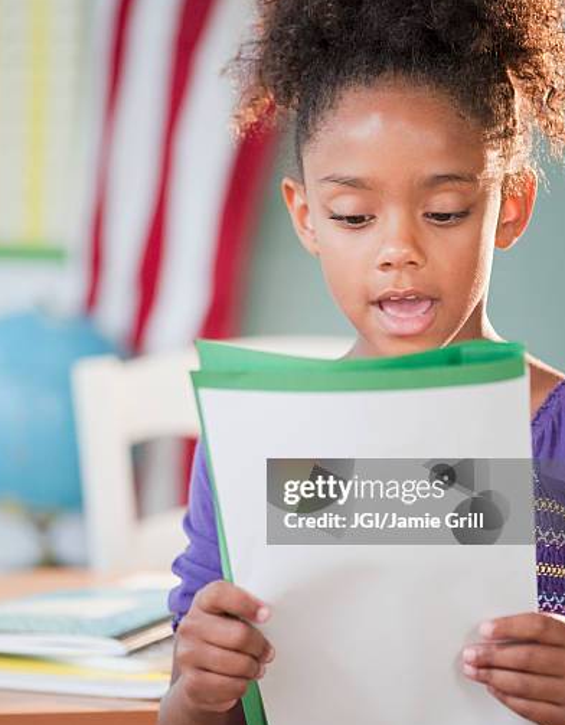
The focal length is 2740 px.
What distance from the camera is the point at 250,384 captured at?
1.46 meters

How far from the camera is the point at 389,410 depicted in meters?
1.45

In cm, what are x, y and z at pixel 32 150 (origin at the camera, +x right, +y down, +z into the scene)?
(-52, -44, 576)

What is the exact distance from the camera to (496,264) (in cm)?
546

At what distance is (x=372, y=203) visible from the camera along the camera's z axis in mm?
1743

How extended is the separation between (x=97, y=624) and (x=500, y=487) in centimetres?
79

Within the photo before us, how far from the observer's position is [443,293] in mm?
1745

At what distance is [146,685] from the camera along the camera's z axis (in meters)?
2.00

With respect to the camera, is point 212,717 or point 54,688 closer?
point 212,717

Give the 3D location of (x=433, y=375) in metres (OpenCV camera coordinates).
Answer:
(0.08, 0.01, 1.42)

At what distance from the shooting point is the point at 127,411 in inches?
155

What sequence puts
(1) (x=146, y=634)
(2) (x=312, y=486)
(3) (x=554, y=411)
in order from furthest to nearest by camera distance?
(1) (x=146, y=634) → (3) (x=554, y=411) → (2) (x=312, y=486)

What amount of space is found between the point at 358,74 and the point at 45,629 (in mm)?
567

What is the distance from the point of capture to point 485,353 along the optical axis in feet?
4.70

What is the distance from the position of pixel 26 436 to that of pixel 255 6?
2.91 m

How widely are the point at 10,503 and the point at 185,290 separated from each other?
26.5 inches

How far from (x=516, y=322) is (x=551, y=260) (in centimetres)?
15

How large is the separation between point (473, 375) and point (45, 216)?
4404mm

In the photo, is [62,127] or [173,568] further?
[62,127]

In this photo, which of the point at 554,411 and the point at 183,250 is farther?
the point at 183,250

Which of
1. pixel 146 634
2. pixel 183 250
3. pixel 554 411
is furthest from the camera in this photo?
pixel 183 250

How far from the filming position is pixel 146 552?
3.64 meters

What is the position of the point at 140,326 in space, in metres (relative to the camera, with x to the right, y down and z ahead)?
(-0.29, -0.07, 5.51)
